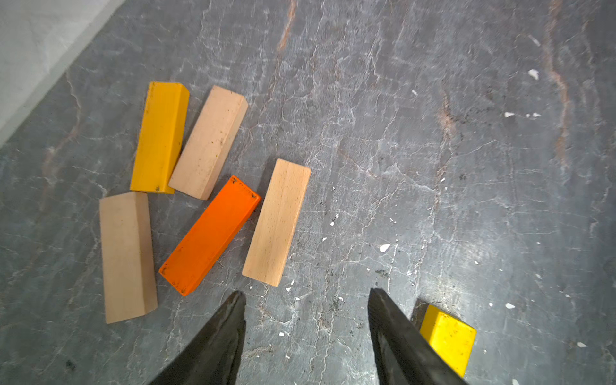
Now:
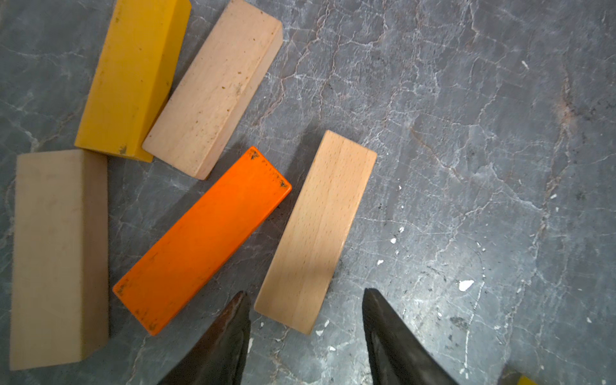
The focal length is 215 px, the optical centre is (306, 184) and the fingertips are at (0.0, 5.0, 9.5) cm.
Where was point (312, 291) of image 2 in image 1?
[276, 259]
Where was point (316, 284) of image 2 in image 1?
[278, 254]
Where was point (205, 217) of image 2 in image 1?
[208, 222]
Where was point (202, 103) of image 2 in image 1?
[201, 153]
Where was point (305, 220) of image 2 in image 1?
[268, 216]
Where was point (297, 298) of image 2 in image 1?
[267, 264]
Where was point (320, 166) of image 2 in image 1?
[274, 181]
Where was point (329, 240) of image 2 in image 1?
[284, 227]
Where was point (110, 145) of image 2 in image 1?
[149, 186]
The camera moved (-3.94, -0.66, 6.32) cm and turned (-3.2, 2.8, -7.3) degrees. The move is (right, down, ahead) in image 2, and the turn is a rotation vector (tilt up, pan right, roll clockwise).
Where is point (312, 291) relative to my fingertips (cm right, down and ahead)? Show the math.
Match in image 1: (276, 259)
Lens distortion: small
Without the rotation = (276, 259) rotated by (3.2, -2.8, 7.3) degrees = (257, 241)
Disparity in x = 257 − 312 = -55 px
Pixels from centre = 257 − 306 = -49 px
Depth = (focal length × move right − pixels from centre × move ahead) ÷ disparity = (215 × (-3.94) − (-49) × 6.32) ÷ (-55) = (-847.1 − (-309.68)) ÷ (-55) = -537.42 ÷ (-55) = 9.8 cm
Right of the camera ≈ 0.3 cm
Down from the camera ≈ 4.5 cm
From the fingertips = (right, down, depth) − fingertips = (0.3, 4.5, 9.8) − (0.0, 5.0, 9.5) = (0.3, -0.5, 0.3) cm
Between the fingers? yes
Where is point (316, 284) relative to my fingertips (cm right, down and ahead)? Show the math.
Match in image 1: (278, 254)
Lens distortion: small
Without the rotation = (278, 254) rotated by (3.2, -2.8, 7.3) degrees = (260, 237)
Disparity in x = 260 − 316 = -56 px
Pixels from centre = 260 − 306 = -46 px
Depth = (focal length × move right − pixels from centre × move ahead) ÷ disparity = (215 × (-3.94) − (-46) × 6.32) ÷ (-56) = (-847.1 − (-290.72)) ÷ (-56) = -556.38 ÷ (-56) = 9.9 cm
Right of the camera ≈ 0.5 cm
Down from the camera ≈ 4.3 cm
From the fingertips = (right, down, depth) − fingertips = (0.5, 4.3, 9.9) − (0.0, 5.0, 9.5) = (0.5, -0.7, 0.4) cm
Between the fingers? maybe
